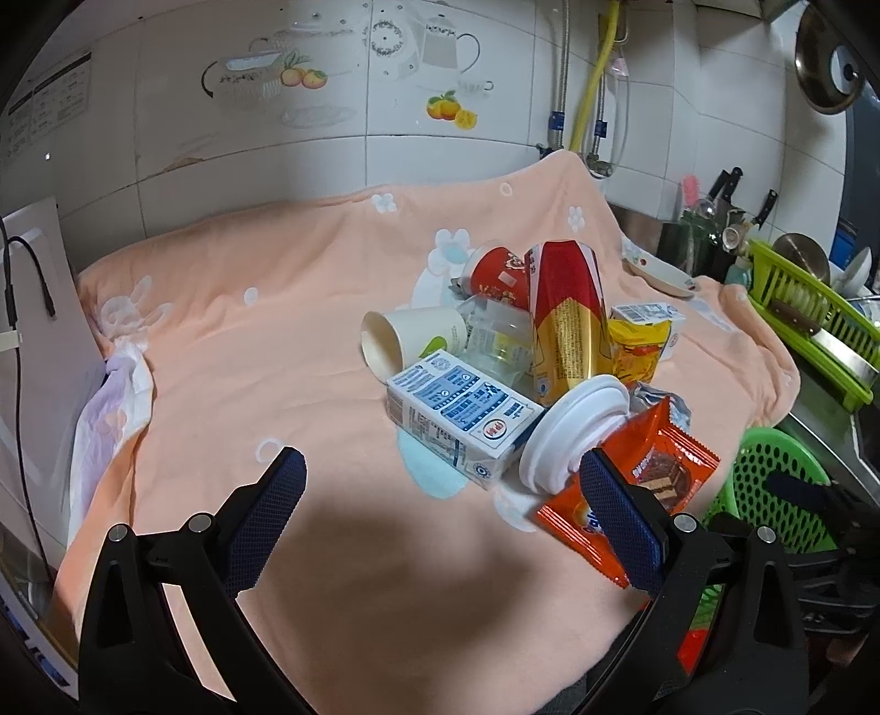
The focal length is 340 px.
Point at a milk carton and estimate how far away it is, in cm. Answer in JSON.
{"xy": [472, 421], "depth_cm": 23.0}
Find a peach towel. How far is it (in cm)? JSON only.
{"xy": [392, 599], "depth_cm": 15.7}
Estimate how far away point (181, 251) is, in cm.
31.5
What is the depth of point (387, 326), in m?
0.296
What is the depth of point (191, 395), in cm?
27.3
